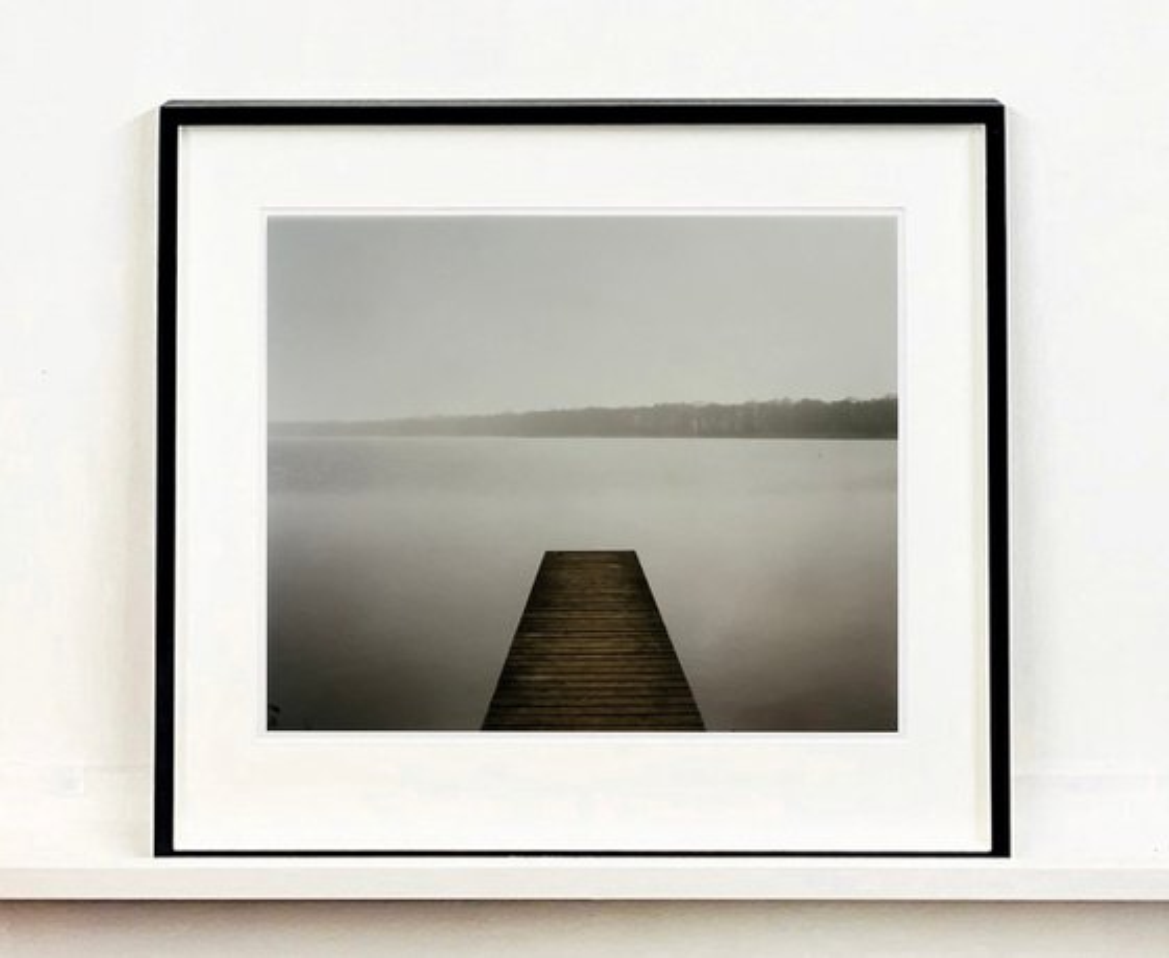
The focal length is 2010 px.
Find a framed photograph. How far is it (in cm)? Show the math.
Location: (581, 479)
Edge pixels: (161, 479), (1000, 485)
Apparent span = √((1000 − 161)² + (485 − 479)²) = 839 px
Actual span ≈ 57.2 cm
Distance = focal length × actual span / apparent span = 2010 × 57.2 / 839 = 137.0 cm
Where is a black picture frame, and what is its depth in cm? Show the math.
Location: (591, 113)
Edge pixels: (159, 389), (1005, 357)
Apparent span = √((1005 − 159)² + (389 − 357)²) = 847 px
Actual span ≈ 57.3 cm
Distance = focal length × actual span / apparent span = 2010 × 57.3 / 847 = 136.0 cm
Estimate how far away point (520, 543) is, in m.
1.372
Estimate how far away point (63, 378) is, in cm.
138.9
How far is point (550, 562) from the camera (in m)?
1.371
